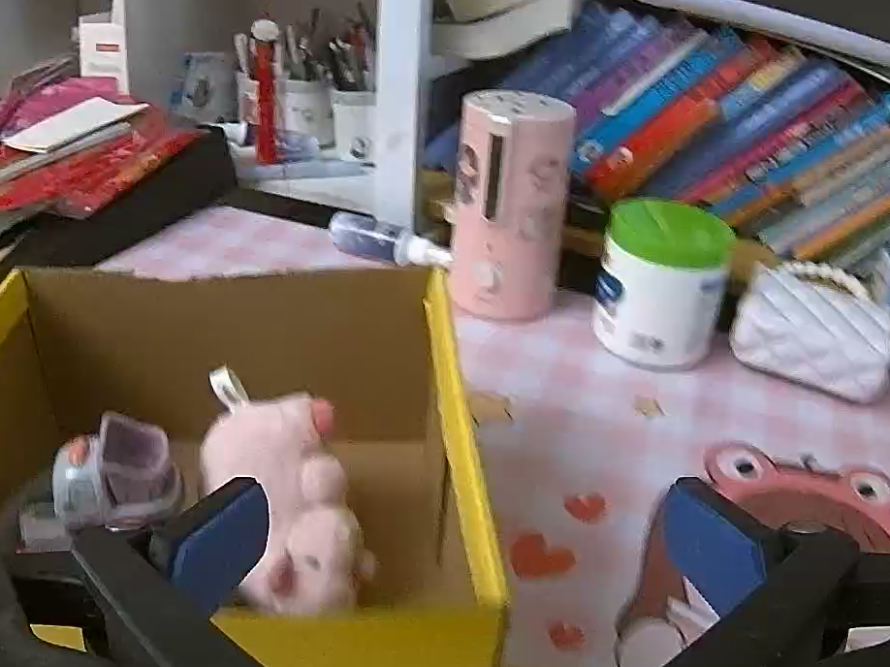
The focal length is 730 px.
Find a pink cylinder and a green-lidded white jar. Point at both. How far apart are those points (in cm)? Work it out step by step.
Pink cylinder: pixel (511, 206), depth ≈ 50.7 cm
Green-lidded white jar: pixel (663, 281), depth ≈ 47.5 cm
Difference in the image plane ≈ 11.5 cm
Depth difference = 50.7 - 47.5 = 3.2 cm
Straight-line distance = √(difference in the image plane² + depth difference²) = √(11.5² + 3.2²) = 11.9 cm
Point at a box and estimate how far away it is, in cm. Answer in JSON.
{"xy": [382, 641], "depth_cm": 19.4}
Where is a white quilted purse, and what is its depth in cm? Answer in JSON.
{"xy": [812, 332], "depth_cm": 47.5}
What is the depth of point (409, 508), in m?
0.381
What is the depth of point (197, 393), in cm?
38.9
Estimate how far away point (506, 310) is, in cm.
55.0
